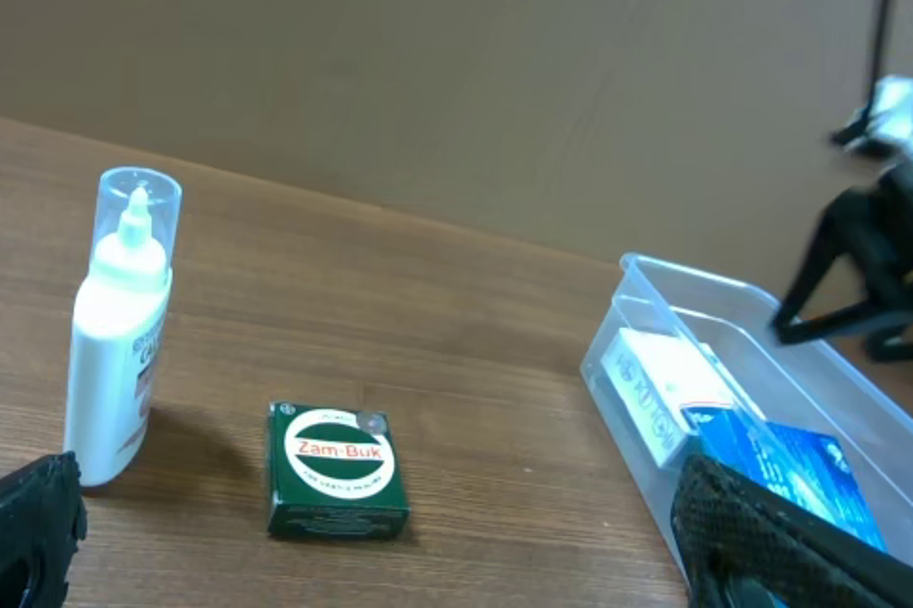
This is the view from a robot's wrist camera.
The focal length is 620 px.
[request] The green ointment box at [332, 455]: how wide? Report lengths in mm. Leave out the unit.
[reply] 62
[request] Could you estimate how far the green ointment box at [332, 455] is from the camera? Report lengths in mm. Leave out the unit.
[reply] 294
